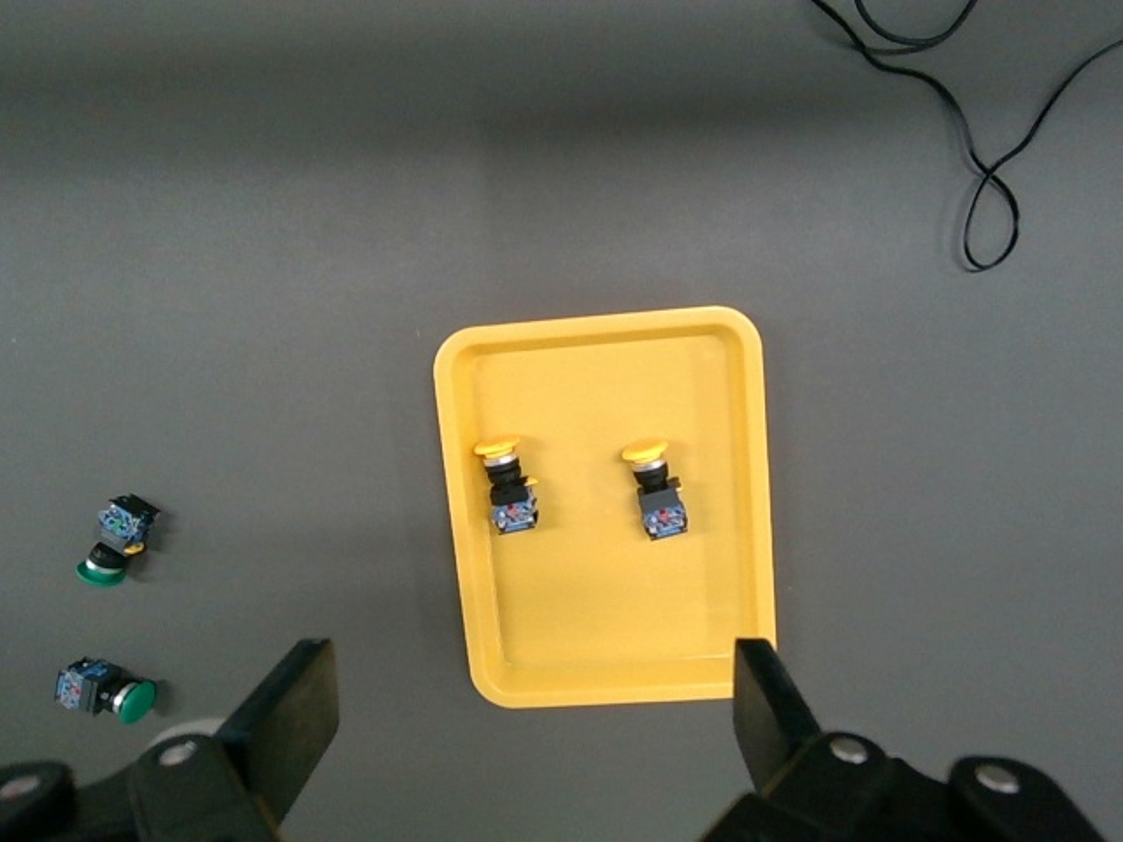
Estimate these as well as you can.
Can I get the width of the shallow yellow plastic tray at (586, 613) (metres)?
0.26
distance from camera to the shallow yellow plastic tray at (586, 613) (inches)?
24
